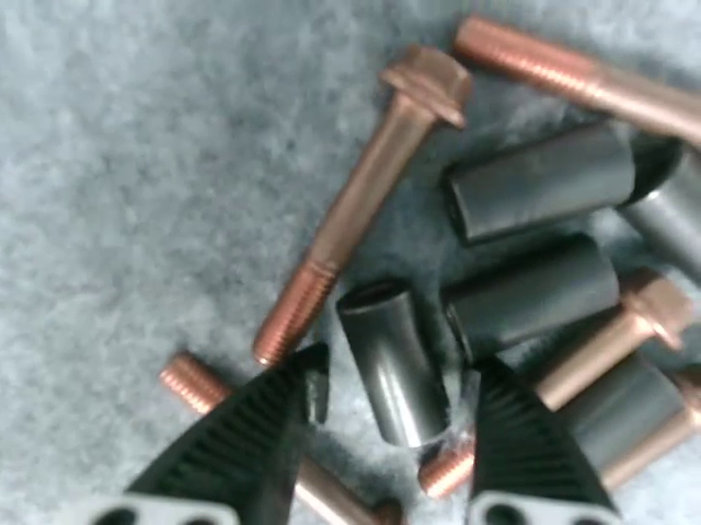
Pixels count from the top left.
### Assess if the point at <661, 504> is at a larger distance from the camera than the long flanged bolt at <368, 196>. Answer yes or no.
Yes

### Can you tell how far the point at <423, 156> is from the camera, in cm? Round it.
10 cm

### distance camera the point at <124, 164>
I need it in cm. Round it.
9 cm

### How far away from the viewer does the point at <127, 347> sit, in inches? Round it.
4 in

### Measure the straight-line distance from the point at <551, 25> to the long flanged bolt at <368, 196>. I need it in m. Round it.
0.05 m

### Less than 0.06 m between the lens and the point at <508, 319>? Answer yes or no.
No

